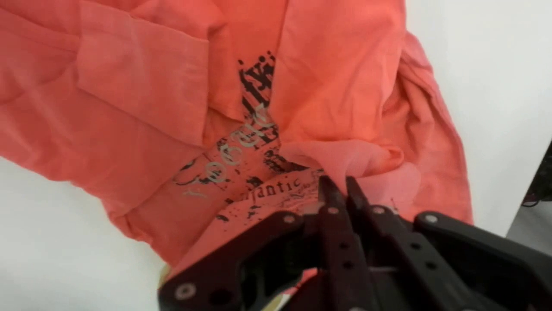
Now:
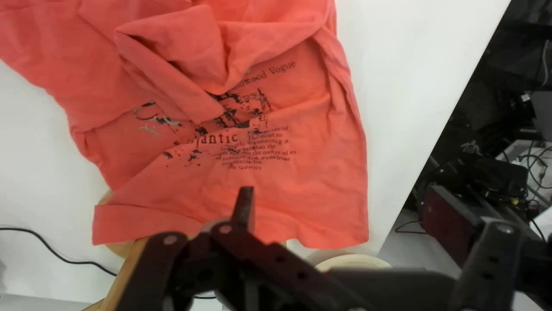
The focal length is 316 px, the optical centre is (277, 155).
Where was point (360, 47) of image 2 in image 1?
[442, 32]
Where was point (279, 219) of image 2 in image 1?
hidden
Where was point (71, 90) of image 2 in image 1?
[97, 176]
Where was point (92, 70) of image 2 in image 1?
[114, 147]
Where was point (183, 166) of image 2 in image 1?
[244, 225]
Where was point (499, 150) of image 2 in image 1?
out of view
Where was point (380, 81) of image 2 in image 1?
[474, 69]
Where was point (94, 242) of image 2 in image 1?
out of view
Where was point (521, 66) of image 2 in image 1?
out of view
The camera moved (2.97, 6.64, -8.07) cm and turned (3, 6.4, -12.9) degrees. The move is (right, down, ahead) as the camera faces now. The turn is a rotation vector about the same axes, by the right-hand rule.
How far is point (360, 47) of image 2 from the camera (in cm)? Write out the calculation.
Match in image 1: (442, 32)
Lens distortion: small
Corrected for the turn = (442, 32) rotated by (-3, -6.4, 12.9) degrees = (417, 90)
Disparity in x = 417 - 360 = 57 px
Pixels from centre = 417 - 277 = 140 px
Depth = (focal length × move right - pixels from centre × move ahead) / disparity = (316 × 2.97 - 140 × (-8.07)) / 57 = (938.52 - (-1129.8)) / 57 = 2068.32 / 57 = 36.3 cm
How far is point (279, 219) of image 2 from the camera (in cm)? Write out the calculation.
Match in image 1: hidden, so can't triangulate
Estimated depth ≈ 45.9 cm
